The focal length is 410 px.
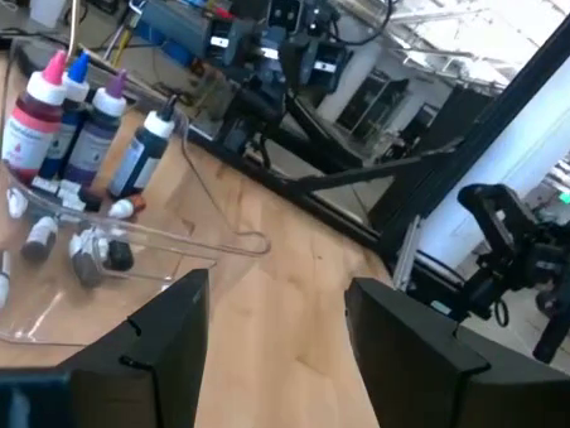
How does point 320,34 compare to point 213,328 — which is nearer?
point 213,328

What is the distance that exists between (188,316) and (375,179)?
2.531 ft

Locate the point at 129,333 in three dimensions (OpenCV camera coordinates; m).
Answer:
(-0.026, 0.020, 0.066)

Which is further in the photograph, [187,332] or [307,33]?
[307,33]

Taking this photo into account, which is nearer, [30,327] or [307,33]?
[30,327]

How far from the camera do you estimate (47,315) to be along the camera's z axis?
0.821ft

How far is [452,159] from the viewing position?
0.773 m

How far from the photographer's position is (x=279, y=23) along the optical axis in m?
0.518

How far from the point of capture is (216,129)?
717 millimetres

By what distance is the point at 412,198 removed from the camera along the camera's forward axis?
2.601ft

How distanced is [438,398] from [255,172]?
2.060ft

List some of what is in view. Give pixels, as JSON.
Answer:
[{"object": "tray", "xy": [218, 245]}]

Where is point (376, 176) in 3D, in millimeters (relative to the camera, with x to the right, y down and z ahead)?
(174, -73, 813)

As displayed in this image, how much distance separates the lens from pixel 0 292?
23.3cm

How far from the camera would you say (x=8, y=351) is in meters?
0.216

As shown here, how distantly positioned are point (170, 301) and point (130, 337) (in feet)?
0.055

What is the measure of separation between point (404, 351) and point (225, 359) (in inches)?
9.80

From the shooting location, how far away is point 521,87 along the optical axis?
72.3cm
